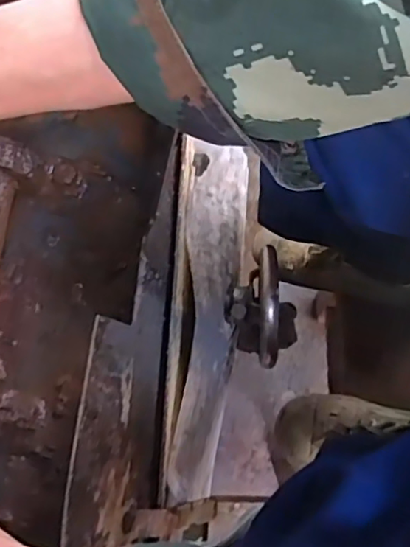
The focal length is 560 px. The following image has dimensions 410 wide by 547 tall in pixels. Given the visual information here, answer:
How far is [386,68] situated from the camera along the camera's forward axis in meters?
0.19

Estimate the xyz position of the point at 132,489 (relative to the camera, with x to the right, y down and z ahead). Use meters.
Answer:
(-0.044, 0.135, 0.387)

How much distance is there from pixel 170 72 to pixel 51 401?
1.108ft

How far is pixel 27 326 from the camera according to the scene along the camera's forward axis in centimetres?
49.9

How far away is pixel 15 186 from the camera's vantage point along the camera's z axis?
1.624ft

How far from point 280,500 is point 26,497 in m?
0.23

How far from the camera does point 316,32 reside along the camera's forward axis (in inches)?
7.23

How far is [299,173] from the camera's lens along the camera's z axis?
11.01 inches

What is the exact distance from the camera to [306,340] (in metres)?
1.19

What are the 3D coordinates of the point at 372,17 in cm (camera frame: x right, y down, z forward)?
(5.8, -8.8, 17.7)

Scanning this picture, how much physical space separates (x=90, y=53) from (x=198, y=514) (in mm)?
333

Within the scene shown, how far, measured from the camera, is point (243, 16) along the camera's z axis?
0.620ft

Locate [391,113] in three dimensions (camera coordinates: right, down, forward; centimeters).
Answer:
(8.0, -7.0, 22.6)

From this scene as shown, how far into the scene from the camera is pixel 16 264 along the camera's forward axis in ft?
1.69

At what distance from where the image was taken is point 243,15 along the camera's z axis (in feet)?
0.62
